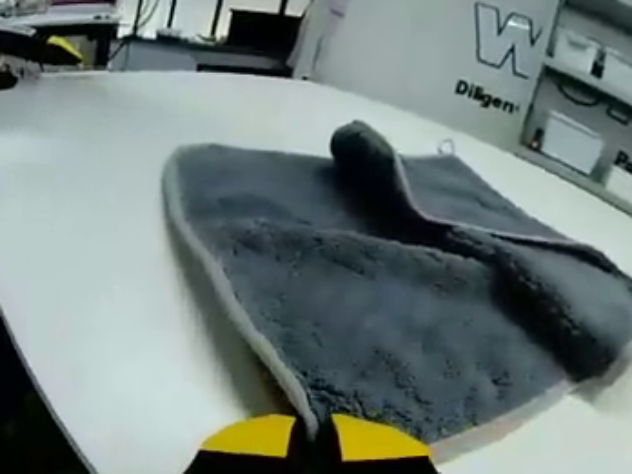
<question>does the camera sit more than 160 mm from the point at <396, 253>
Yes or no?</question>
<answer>yes</answer>
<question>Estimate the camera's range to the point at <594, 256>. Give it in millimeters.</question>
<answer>roughly 278 mm</answer>
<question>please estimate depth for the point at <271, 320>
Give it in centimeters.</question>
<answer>roughly 15.4 cm</answer>
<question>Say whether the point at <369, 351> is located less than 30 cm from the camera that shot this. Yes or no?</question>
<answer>yes</answer>
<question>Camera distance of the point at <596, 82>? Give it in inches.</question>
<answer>roughly 61.8 in</answer>
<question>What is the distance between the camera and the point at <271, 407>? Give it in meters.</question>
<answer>roughly 0.126 m</answer>
